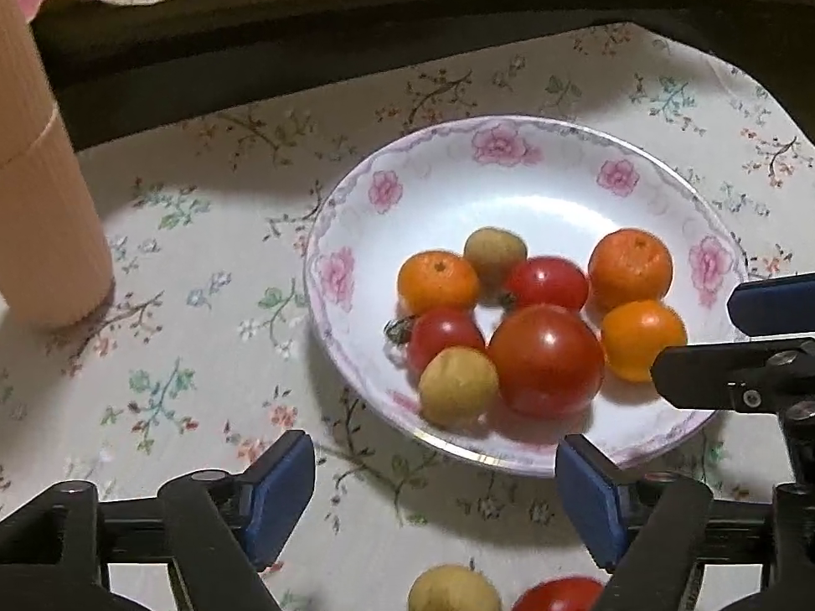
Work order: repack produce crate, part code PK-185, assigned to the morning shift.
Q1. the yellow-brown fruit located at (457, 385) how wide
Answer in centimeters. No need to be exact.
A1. 3

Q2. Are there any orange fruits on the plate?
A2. Yes, there are.

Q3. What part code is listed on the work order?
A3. The part code on the work order is PK-185.

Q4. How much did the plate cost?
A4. I can't tell the plate's price from the photo.

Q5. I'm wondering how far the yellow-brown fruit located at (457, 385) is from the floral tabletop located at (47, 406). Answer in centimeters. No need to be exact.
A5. 17

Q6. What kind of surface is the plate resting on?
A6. A light cloth with a floral print.

